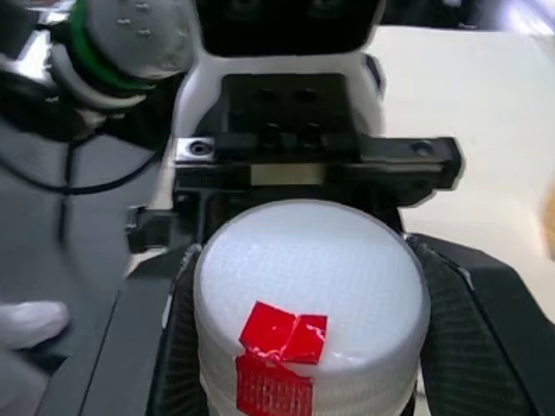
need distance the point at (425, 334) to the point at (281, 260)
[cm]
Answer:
~2.4 cm
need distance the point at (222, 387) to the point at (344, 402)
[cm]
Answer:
~1.8 cm
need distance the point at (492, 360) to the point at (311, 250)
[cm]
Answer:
~3.4 cm
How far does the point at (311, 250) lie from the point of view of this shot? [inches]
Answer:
~3.5 in
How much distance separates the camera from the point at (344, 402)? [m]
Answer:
~0.076 m
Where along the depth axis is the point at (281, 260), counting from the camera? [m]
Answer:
~0.087 m
